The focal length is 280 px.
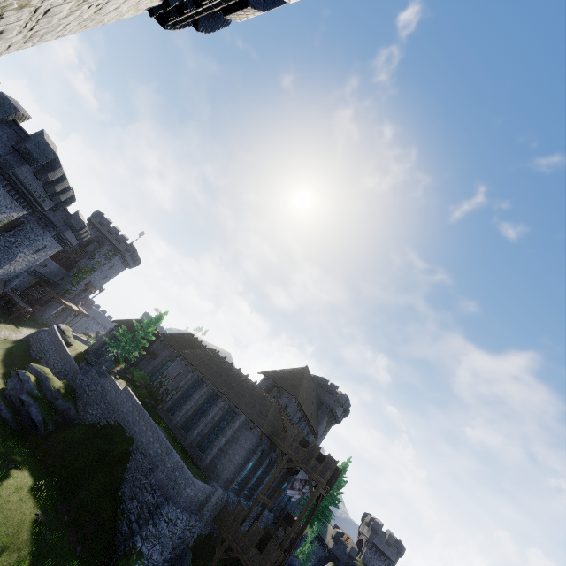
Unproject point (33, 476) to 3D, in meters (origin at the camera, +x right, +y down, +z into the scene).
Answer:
(-18.00, 13.92, 20.39)

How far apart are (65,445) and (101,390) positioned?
6332 mm

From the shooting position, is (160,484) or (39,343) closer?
(160,484)

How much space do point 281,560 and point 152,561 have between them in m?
10.5

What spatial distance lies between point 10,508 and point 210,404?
16.2 metres

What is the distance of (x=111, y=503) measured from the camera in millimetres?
21328

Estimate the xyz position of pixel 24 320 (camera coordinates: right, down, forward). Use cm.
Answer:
(-4385, 637, 4797)

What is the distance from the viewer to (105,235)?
6203 cm

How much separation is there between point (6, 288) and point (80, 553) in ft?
124

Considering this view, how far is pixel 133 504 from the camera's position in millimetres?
21219

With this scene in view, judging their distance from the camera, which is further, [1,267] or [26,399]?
[1,267]

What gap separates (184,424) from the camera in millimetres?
29953

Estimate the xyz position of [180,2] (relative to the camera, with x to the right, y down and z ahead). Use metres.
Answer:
(-3.06, -8.40, 8.47)

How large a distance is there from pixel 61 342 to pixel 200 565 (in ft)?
101

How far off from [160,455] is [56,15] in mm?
27540

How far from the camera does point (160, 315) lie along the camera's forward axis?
3784 cm

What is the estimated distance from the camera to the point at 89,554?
17.8 metres

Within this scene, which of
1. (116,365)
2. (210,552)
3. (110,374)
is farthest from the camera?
(116,365)

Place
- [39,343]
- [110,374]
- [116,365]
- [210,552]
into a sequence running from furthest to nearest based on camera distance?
[39,343] > [116,365] > [110,374] > [210,552]

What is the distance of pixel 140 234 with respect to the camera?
213ft

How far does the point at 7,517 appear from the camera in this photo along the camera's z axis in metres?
16.6

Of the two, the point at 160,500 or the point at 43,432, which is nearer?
the point at 160,500

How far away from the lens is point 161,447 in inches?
955
